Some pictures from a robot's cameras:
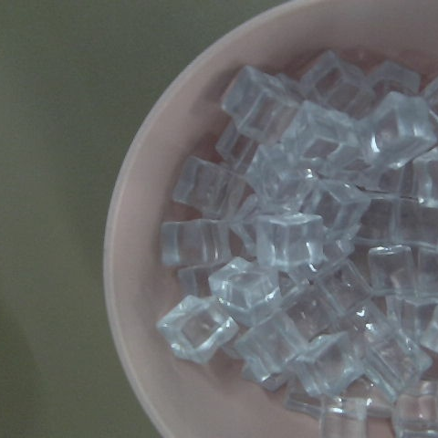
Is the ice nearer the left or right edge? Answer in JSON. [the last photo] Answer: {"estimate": "right"}
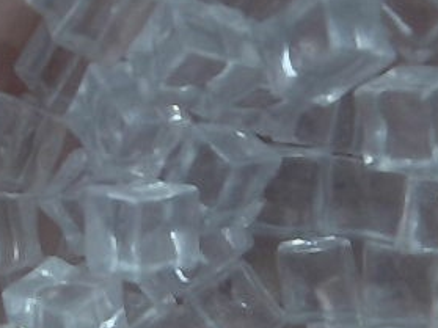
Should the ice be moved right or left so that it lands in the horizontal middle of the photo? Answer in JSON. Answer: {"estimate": "right"}
